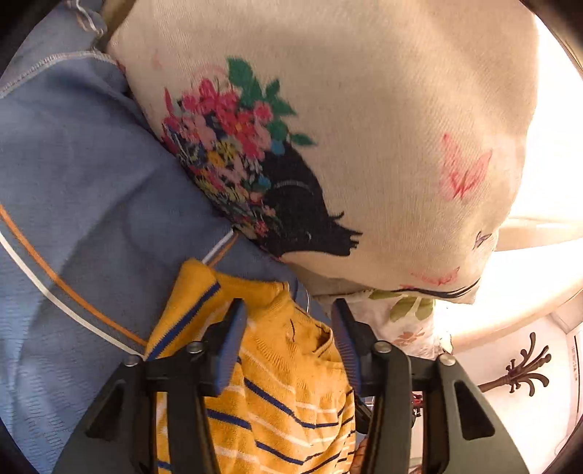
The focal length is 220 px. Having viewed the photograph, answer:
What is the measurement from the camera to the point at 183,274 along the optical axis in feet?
0.442

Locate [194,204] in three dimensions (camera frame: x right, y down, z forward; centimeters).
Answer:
(-7.3, -3.1, 15.9)

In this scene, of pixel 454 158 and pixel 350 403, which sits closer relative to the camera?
pixel 454 158

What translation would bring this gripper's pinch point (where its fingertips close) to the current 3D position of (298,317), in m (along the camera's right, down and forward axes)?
(0.011, 0.055, 0.138)

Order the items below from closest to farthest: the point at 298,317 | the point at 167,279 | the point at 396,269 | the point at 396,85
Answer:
the point at 396,85 → the point at 167,279 → the point at 396,269 → the point at 298,317

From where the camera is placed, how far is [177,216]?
0.144 m

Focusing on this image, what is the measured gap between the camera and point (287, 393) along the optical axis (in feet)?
0.502

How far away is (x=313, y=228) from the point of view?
5.61 inches

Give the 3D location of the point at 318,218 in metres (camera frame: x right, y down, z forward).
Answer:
(0.017, -0.015, 0.131)

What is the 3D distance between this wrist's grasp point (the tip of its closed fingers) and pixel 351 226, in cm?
5.8

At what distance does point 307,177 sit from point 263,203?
0.040 m

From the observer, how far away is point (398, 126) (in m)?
0.069

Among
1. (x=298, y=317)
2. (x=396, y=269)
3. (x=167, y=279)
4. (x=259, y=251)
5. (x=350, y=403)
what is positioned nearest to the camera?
(x=167, y=279)

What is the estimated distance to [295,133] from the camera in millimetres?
87

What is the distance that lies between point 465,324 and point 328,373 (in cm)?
49.7

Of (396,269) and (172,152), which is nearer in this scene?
(172,152)

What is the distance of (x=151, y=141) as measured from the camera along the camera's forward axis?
0.390 ft

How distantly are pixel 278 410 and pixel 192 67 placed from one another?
0.733 feet

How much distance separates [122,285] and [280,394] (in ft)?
0.449

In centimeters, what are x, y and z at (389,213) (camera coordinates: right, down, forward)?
(5.1, -1.6, 10.7)

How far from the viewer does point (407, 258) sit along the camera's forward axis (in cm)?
13.8

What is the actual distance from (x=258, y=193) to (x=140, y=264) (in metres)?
0.086

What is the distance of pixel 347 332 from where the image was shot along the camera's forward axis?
0.087 m

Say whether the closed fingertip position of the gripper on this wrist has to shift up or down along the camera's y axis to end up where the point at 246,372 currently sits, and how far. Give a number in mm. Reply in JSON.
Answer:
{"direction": "down", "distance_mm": 55}

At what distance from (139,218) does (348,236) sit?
132 millimetres

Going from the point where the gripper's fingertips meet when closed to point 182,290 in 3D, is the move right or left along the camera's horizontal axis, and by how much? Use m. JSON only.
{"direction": "left", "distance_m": 0.067}

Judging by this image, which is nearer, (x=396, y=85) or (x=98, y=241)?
(x=396, y=85)
